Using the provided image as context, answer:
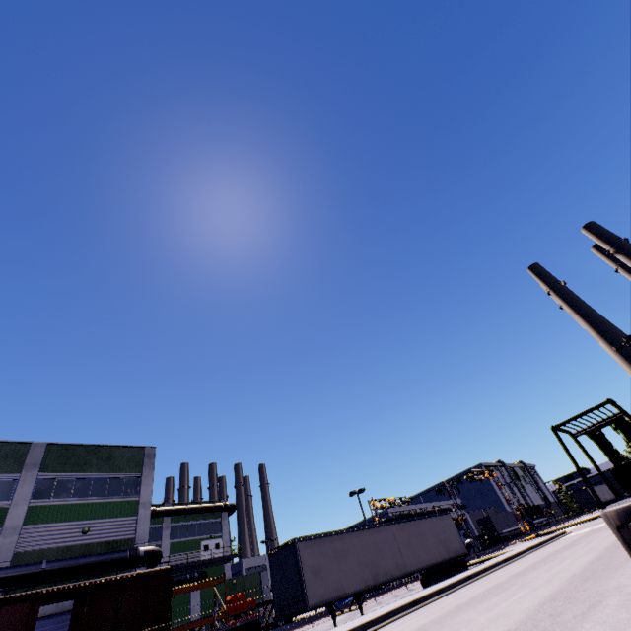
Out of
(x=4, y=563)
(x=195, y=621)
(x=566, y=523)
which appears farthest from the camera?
(x=566, y=523)

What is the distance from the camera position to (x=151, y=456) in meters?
28.4

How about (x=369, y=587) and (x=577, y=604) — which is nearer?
(x=577, y=604)

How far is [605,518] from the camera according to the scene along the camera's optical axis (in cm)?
371

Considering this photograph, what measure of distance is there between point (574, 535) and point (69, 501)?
3700cm

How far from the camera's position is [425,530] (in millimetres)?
22094

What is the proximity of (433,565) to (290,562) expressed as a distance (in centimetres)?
1074

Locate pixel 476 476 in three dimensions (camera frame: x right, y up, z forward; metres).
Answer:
(22.40, -22.40, 43.84)

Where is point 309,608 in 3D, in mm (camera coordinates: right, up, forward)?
(-292, -13386, 14398)

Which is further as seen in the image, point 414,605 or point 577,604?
point 414,605

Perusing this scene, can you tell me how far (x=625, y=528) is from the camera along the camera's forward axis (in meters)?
3.50

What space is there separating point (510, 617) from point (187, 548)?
44937 mm

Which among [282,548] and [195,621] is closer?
[282,548]

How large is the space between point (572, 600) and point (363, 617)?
406 inches

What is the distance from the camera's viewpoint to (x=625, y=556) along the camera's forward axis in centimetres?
873

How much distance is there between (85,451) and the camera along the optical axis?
25.8 m

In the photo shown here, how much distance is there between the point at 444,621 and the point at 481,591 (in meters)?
4.59

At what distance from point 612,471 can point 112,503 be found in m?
31.2

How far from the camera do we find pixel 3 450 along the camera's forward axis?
2267cm

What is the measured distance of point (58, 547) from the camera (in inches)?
839

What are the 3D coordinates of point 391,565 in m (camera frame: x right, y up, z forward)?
(4.50, -14.72, 18.58)

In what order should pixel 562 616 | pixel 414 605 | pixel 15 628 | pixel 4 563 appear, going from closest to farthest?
pixel 562 616 < pixel 414 605 < pixel 15 628 < pixel 4 563

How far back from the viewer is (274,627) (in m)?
31.0
